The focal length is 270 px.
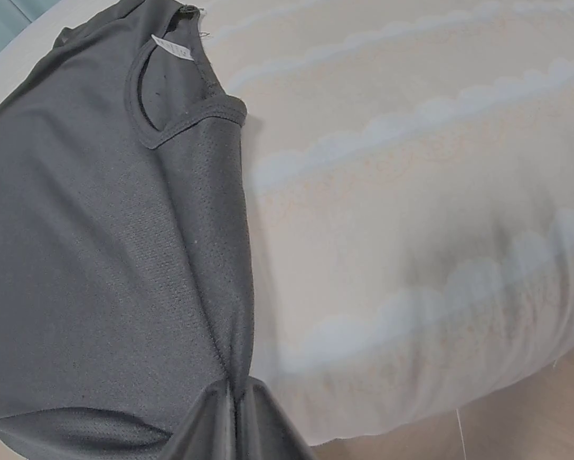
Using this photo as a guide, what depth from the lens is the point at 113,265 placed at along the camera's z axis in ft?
0.377

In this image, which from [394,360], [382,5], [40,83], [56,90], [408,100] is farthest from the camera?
[40,83]

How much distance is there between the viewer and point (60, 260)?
0.405 feet

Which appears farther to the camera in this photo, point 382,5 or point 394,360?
point 382,5

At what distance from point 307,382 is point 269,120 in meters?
0.124

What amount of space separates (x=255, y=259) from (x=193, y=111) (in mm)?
82

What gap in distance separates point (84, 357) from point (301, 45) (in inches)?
8.85

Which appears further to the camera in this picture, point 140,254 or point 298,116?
point 298,116

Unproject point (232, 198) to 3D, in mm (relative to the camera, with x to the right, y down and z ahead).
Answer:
(-22, -13, 112)

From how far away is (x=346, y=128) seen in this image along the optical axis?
0.131 m

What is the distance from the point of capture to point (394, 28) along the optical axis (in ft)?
0.527

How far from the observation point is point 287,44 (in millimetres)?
169

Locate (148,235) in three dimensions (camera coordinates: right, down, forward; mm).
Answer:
(-64, 2, 116)

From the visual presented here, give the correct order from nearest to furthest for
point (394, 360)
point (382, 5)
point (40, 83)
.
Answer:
point (394, 360)
point (382, 5)
point (40, 83)

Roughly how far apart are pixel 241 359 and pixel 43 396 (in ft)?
0.398

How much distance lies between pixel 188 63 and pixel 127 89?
5.3cm

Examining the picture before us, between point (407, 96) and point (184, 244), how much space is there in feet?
0.438

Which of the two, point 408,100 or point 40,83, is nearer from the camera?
point 408,100

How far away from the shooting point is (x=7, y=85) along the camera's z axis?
1.112 feet

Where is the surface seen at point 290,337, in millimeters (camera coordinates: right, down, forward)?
(2, 40, 99)

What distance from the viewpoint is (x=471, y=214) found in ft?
0.346

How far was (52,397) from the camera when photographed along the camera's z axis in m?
0.095

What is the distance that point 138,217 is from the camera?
0.122 m
